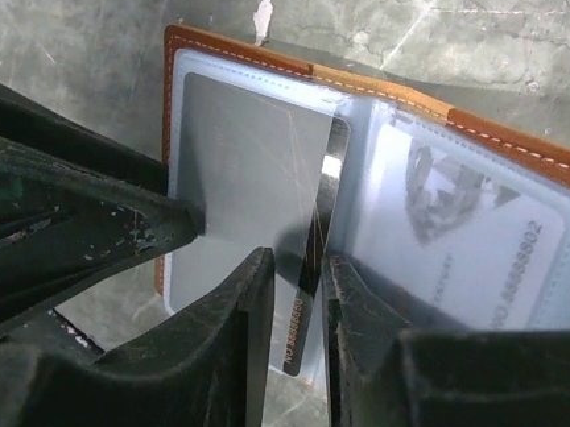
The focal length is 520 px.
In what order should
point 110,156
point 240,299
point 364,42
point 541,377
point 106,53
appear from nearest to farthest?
point 541,377 < point 240,299 < point 364,42 < point 110,156 < point 106,53

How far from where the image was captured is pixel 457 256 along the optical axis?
0.400ft

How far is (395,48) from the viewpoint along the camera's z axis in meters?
0.129

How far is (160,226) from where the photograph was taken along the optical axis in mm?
155

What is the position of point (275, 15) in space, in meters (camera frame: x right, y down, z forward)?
(-0.003, -0.057, 0.146)

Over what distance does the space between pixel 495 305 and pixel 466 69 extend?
2.21 inches

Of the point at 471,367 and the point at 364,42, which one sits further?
the point at 364,42

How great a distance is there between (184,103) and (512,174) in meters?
0.096

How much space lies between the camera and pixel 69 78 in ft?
0.692

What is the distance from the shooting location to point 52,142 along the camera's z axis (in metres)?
0.158

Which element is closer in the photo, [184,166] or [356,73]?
[356,73]

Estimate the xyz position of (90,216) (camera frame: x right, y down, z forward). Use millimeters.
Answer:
(-53, 1, 146)

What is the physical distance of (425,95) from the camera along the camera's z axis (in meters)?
0.127

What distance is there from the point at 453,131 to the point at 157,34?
4.26 inches

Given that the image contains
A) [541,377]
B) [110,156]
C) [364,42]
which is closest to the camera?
[541,377]

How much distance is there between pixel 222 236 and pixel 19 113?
6.9cm

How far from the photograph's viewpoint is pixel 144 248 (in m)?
0.156

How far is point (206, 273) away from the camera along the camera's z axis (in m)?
0.177

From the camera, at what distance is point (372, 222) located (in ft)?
0.441

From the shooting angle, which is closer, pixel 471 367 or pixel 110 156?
pixel 471 367

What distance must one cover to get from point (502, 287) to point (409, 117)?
45mm

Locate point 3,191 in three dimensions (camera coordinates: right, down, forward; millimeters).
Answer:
(-71, -6, 134)

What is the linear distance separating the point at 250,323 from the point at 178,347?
0.018 metres
